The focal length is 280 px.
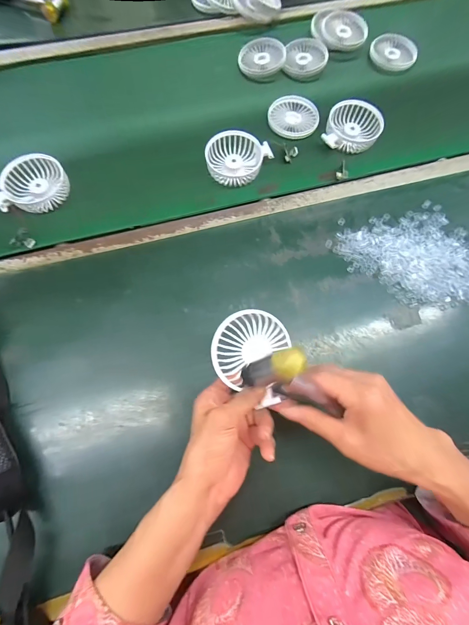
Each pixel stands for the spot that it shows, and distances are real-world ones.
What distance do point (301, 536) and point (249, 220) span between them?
0.393 meters

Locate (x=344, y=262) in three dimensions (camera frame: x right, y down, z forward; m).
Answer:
(0.162, -0.074, 0.419)

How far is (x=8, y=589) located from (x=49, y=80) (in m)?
0.869

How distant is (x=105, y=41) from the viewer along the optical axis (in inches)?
21.35

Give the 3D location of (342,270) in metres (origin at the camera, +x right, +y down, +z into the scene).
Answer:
(0.158, -0.061, 0.417)

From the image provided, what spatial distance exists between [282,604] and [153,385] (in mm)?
247

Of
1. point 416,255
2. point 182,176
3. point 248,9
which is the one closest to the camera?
point 416,255

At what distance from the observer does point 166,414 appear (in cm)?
36.3

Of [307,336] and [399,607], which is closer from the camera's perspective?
[399,607]

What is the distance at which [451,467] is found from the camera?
0.777ft

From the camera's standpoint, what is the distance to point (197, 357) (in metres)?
0.384

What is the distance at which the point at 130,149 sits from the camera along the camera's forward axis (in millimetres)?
807

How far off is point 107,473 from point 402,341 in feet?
1.352

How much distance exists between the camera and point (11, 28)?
55.8 cm

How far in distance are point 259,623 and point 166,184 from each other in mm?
991

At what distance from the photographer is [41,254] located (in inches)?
16.26

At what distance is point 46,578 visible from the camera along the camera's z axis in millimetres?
307

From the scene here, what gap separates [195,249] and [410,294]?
31.4 cm

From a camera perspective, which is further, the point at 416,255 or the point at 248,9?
the point at 248,9

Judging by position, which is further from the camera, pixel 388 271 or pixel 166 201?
pixel 166 201

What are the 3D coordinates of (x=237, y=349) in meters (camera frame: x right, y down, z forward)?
(0.004, 0.043, 0.333)

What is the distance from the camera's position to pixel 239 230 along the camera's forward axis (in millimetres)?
425

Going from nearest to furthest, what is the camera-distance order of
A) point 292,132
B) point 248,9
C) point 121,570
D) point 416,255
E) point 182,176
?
point 121,570 < point 416,255 < point 292,132 < point 248,9 < point 182,176
